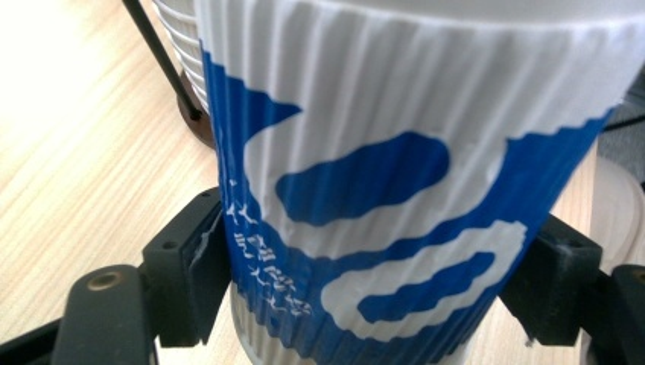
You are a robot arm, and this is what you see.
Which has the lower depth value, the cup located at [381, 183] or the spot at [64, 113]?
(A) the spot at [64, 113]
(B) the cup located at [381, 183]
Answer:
(B) the cup located at [381, 183]
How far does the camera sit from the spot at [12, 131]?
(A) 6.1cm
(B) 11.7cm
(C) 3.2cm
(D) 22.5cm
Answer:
(D) 22.5cm
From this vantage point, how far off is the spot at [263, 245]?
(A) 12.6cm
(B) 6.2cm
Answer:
(B) 6.2cm
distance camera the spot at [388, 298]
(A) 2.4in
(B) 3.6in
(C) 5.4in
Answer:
(A) 2.4in
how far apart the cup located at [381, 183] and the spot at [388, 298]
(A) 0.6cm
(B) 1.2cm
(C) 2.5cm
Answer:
(C) 2.5cm
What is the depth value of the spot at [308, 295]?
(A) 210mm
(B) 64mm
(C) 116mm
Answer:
(B) 64mm
